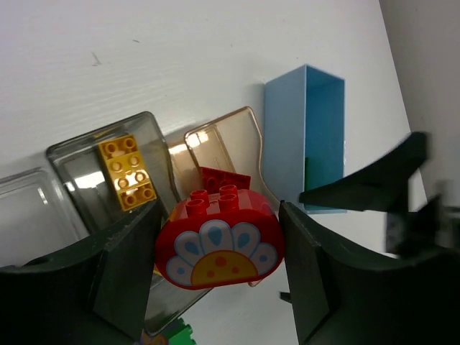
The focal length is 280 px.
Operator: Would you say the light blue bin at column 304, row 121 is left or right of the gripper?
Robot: right
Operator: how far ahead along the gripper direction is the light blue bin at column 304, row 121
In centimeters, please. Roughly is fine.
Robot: 16 cm
